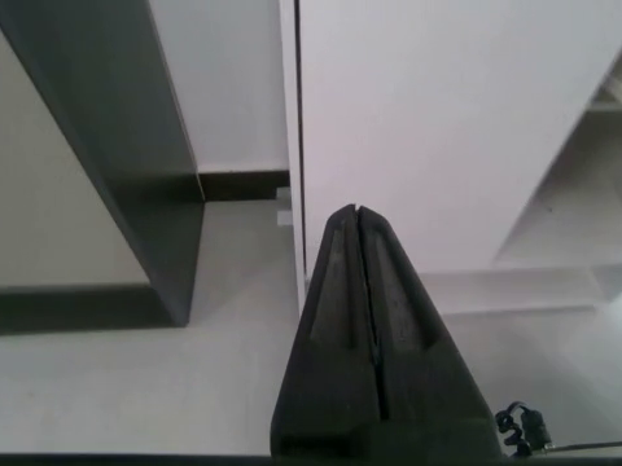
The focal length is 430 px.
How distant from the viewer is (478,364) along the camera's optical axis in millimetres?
614

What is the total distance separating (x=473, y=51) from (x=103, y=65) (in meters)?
0.331

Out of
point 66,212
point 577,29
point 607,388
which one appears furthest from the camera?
point 607,388

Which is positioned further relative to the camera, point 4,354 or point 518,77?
point 4,354

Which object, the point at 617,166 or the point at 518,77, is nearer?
the point at 518,77

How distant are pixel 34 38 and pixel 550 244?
60.0 centimetres

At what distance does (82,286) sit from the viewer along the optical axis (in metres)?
0.535

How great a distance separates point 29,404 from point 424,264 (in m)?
0.566

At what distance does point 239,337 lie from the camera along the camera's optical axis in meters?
0.638

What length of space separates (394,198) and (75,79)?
305mm

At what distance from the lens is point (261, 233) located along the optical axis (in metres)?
0.757

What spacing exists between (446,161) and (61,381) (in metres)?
0.590

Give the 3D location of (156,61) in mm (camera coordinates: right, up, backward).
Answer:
(-198, 220, -551)

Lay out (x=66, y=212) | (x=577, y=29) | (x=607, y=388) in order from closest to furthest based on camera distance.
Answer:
(x=577, y=29) → (x=66, y=212) → (x=607, y=388)

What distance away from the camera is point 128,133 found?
462 mm

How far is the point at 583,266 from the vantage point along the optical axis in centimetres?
54.8

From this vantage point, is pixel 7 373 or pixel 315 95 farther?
pixel 7 373

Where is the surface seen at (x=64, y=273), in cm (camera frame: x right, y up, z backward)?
(-29.4, -4.9, -51.1)

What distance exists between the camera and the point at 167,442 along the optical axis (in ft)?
1.814

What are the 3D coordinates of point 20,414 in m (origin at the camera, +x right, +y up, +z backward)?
(-0.392, -0.246, -0.576)

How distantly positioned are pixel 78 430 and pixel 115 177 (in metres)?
0.363

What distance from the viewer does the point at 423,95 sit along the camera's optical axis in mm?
337

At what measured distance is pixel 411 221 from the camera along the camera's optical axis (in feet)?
1.523
